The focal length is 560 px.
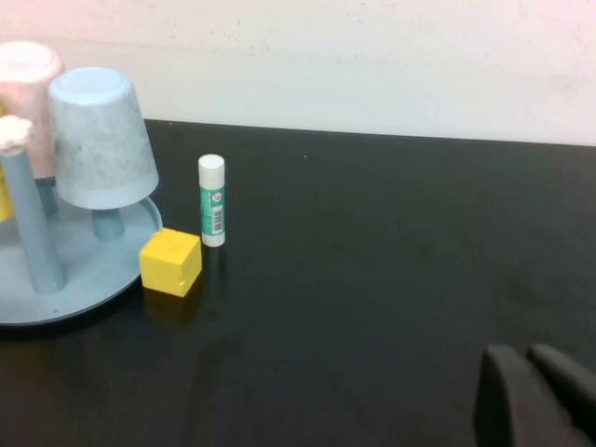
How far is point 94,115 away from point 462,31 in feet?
1.256

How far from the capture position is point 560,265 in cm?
47.4

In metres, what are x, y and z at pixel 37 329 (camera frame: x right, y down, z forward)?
(-0.170, 0.066, 0.381)

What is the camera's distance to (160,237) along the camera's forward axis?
1.356 ft

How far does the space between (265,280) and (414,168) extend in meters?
0.225

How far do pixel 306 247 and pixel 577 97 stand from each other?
36.3cm

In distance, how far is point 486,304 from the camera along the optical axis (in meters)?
0.432

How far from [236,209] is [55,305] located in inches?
6.82

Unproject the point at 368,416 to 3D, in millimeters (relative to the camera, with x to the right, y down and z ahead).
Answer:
(48, 116, 351)

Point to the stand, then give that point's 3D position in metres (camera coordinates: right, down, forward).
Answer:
(88,270), at (-0.150, 0.029, 0.420)

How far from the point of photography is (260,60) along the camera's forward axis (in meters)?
0.583

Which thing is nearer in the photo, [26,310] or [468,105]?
[26,310]

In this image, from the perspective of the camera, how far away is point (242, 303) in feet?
1.358

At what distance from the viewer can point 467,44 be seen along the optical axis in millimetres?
572

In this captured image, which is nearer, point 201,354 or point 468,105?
point 201,354

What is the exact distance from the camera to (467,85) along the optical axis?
0.601m

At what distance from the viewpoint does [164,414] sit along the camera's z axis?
0.341 m

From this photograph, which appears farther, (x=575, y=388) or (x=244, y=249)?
(x=244, y=249)
